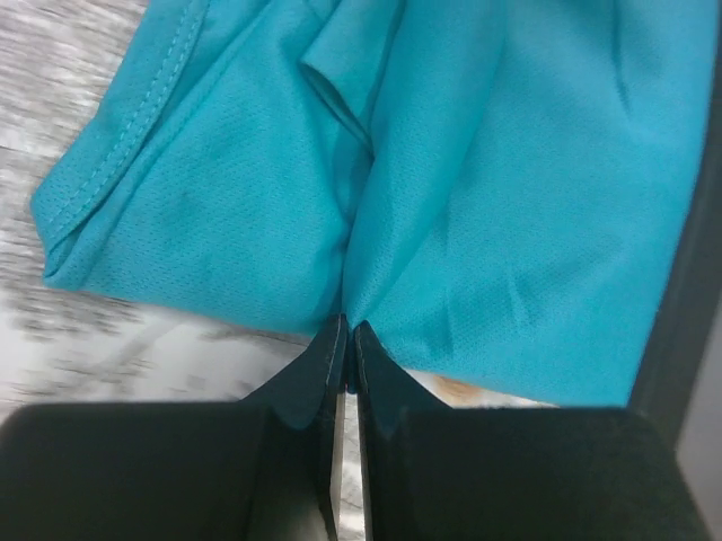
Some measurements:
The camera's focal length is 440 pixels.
teal t-shirt visible:
yes
sensor-to-point x=654, y=183 distance:
6.9 inches
Euclidean distance point x=363, y=173 to point x=316, y=277:
1.5 inches
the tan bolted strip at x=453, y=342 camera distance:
not in this picture
